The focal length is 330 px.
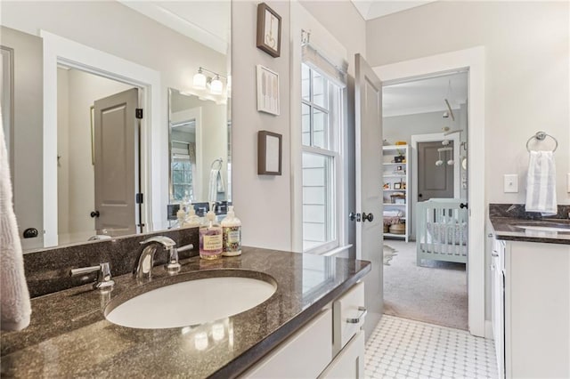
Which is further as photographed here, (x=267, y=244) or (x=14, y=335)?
(x=267, y=244)

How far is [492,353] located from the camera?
2.12 meters

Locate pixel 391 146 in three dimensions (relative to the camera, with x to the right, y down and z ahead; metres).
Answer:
(2.09, -0.85, 6.39)

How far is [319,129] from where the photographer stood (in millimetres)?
2260

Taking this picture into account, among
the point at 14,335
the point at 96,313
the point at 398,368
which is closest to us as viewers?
the point at 14,335

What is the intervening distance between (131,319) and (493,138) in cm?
250

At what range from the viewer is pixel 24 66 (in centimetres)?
75

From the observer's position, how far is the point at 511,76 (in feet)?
7.39

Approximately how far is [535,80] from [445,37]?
0.69 metres

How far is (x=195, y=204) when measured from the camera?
126 centimetres

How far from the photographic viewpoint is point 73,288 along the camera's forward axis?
795 millimetres

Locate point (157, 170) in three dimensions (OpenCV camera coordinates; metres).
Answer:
(-0.43, -0.06, 1.11)

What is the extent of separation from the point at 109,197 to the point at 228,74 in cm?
71

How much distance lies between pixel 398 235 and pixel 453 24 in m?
4.53

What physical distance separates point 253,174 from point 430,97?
5.03 m

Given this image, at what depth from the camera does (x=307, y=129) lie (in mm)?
2133

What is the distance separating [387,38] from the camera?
269cm

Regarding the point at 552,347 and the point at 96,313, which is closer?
the point at 96,313

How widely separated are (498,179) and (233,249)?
2056 millimetres

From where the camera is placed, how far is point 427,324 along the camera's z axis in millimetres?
2553

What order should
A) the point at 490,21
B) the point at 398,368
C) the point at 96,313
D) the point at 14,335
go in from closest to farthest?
the point at 14,335, the point at 96,313, the point at 398,368, the point at 490,21

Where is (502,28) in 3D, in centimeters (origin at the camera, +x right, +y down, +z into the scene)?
(153, -113, 228)

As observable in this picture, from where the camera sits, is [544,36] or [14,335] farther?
[544,36]
